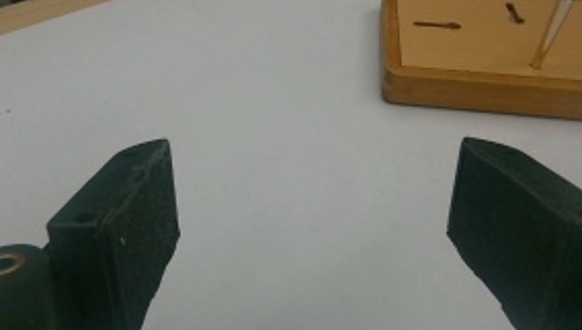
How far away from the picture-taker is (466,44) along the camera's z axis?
27.9cm

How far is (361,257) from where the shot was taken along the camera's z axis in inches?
7.61

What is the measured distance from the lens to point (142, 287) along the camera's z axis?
8.3cm

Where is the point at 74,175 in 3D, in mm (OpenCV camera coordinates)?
(-111, 5, 228)

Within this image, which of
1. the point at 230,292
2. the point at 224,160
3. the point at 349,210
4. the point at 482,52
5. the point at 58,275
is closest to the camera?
the point at 58,275

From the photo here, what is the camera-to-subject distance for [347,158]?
0.778 ft

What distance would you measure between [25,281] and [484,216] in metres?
0.088

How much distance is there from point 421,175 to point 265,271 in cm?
9.6

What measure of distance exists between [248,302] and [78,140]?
14.1cm

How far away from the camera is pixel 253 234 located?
20.1cm

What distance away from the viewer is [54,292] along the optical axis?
6.6cm

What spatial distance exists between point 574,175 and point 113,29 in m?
0.316

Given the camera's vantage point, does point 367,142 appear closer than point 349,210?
No

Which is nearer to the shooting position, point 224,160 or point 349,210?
point 349,210

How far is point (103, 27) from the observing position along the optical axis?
13.33 inches

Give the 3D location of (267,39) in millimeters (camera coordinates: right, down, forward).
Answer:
(-17, -89, 323)

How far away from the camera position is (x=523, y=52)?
272 millimetres

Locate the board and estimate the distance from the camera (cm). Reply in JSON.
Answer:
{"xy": [529, 48], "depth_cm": 27.5}
